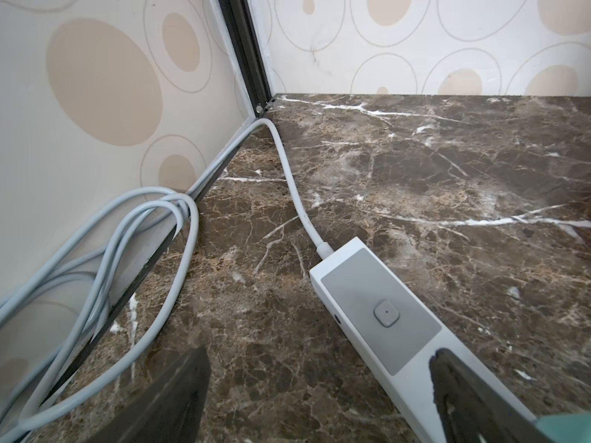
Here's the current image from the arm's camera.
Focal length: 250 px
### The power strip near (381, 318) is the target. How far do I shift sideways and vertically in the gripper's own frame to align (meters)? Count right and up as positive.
[0.036, -0.022]

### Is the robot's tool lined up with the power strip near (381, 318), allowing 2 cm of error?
no

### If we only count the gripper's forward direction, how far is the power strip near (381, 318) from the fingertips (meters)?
0.041

